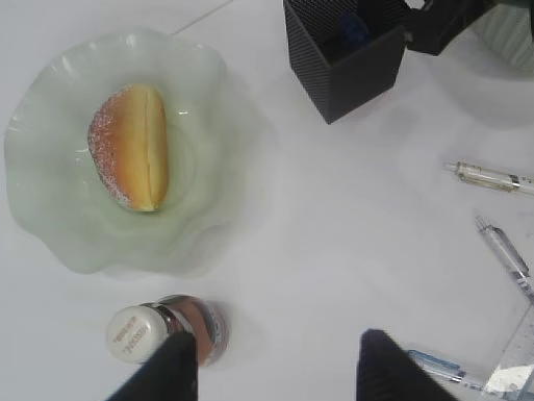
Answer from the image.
> Trading the positions of the bread at column 128, row 127 and the grey pen at column 493, row 234, which of them, the grey pen at column 493, row 234 or the bread at column 128, row 127, moves to the left?
[1] the bread
[2] the grey pen
2
> Which is horizontally closer to the image's right edge, the grey pen at column 493, row 234 or the bread at column 128, row 127?
[1] the grey pen
[2] the bread
1
